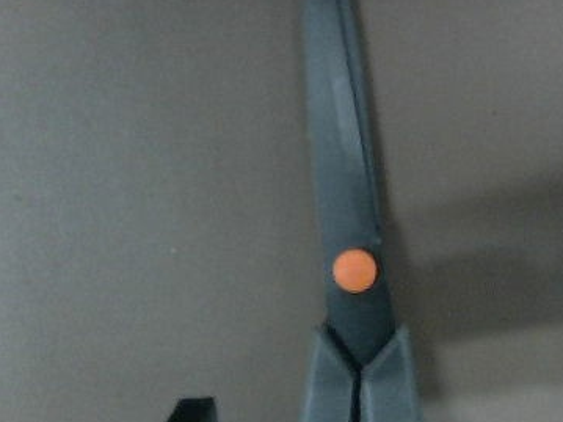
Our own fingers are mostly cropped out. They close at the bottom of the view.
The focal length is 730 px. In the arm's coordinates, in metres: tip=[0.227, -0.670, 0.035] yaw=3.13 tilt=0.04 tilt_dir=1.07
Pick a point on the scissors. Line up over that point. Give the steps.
Scissors: at (356, 328)
Where the gripper would land: (436, 368)
Gap right in the picture: about -0.019 m
Gap up in the picture: about 0.013 m
Picture right, in the arm's axes = (cos(yaw), sin(yaw)) = (cos(3.13), sin(3.13)) = (-1.000, 0.012)
Picture up, in the arm's axes = (-sin(yaw), cos(yaw)) = (-0.012, -1.000)
Move = gap right * picture right + gap up * picture up = -0.019 * (-1.000, 0.012) + 0.013 * (-0.012, -1.000) = (0.019, -0.013) m
Goal = tip + move = (0.227, -0.670) + (0.019, -0.013) = (0.246, -0.683) m
Length of the move = sqrt(0.019^2 + (-0.013)^2) = 0.023 m
Lined up already (within 0.02 m)? 0.023 >= 0.02, so no
